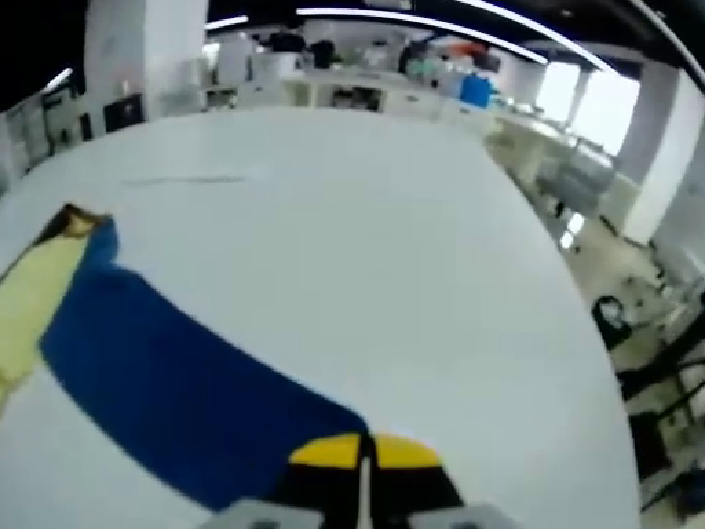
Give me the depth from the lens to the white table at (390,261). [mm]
280

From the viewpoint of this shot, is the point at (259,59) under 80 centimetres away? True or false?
False

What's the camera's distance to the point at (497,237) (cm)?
33.9

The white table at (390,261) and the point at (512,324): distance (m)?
0.132

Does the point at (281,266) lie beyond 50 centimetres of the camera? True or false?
False

